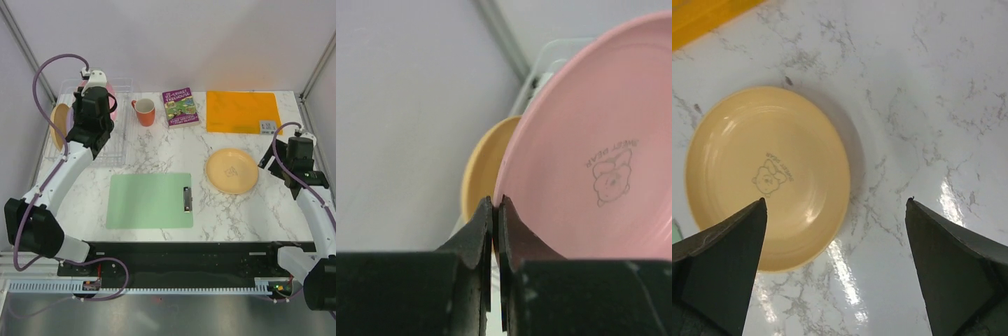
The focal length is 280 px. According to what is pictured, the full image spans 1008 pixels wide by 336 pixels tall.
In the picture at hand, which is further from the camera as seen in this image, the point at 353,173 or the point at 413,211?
the point at 413,211

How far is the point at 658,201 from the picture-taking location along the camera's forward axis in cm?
21.6

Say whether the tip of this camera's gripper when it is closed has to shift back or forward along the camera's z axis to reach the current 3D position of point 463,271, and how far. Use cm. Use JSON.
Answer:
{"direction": "back", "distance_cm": 10.8}

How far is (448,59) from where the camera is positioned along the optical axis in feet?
1.46

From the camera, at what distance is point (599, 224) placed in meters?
0.20

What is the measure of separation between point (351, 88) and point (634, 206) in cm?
34.5

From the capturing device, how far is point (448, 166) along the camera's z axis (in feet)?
1.64

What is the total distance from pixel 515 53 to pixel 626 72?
443 millimetres

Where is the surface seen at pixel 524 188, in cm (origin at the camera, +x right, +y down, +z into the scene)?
(1.1, 1.1, 15.6)

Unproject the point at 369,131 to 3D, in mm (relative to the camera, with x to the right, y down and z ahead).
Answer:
(-185, -49, 372)

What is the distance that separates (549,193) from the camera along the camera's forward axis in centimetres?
17.0

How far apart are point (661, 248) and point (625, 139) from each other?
0.10 meters

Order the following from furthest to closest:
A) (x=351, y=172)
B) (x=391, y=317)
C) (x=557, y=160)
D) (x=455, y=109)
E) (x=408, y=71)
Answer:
(x=455, y=109), (x=408, y=71), (x=351, y=172), (x=557, y=160), (x=391, y=317)

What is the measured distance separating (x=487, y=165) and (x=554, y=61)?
0.35 meters

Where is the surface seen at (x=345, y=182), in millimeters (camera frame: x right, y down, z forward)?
(-213, 19, 364)

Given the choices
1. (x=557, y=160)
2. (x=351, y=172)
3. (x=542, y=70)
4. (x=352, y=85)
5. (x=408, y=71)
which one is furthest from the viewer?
(x=542, y=70)

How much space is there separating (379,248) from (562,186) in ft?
1.20

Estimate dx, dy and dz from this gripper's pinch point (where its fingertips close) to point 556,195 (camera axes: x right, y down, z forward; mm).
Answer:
(37, -2, 24)

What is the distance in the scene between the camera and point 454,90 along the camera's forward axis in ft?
1.53

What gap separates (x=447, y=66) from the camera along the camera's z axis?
1.457 ft

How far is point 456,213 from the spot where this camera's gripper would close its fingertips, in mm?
412

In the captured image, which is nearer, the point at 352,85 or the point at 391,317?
the point at 391,317

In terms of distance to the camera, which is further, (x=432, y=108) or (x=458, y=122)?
(x=458, y=122)

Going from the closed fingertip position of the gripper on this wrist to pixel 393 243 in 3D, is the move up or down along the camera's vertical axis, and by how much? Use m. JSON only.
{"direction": "down", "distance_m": 0.105}

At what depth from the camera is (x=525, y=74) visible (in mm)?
604

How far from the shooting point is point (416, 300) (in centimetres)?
3.1

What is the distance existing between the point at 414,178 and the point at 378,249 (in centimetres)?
12.5
